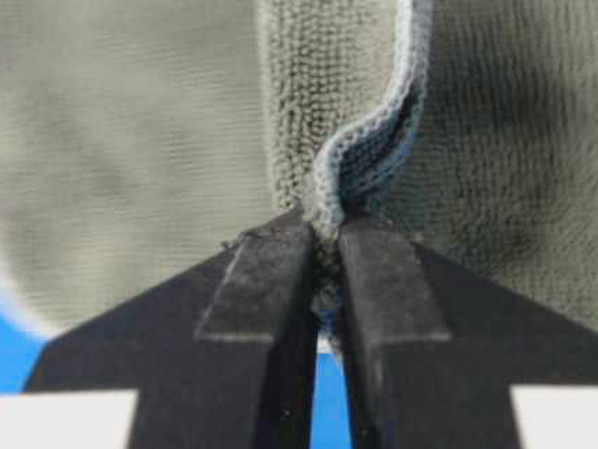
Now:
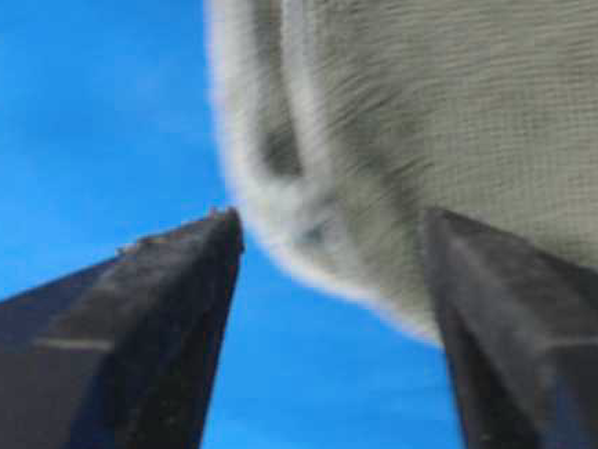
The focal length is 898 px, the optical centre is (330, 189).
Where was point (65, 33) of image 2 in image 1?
out of view
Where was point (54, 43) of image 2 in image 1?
out of view
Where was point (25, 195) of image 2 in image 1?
out of view
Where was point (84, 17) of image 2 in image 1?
out of view
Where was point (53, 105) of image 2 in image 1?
out of view
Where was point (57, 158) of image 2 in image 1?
out of view
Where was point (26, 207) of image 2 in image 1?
out of view
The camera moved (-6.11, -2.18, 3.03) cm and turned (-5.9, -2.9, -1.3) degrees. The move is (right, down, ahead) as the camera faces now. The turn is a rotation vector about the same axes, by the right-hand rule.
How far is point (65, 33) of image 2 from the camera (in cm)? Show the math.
In image 1: out of view, so can't triangulate
Estimated depth ≈ 20.7 cm
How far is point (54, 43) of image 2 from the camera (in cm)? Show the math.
In image 1: out of view, so can't triangulate
Estimated depth ≈ 20.8 cm
